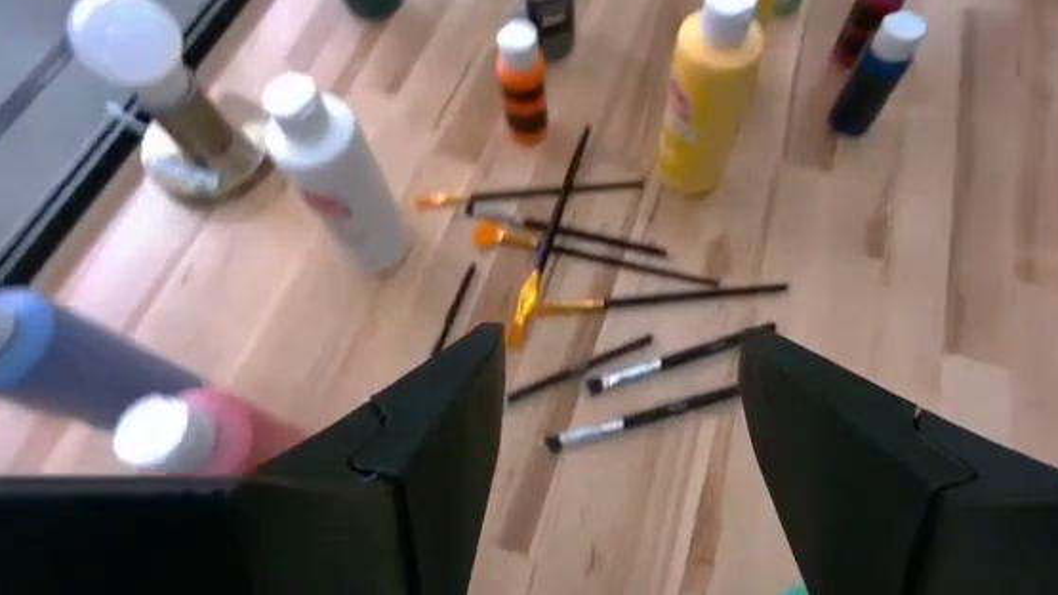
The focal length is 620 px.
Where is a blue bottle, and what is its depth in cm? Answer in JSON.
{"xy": [39, 357], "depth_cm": 28.4}
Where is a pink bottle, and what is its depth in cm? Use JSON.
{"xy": [191, 433], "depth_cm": 24.2}
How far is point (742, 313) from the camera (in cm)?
42.4
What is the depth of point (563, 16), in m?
0.49
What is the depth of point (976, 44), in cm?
52.8
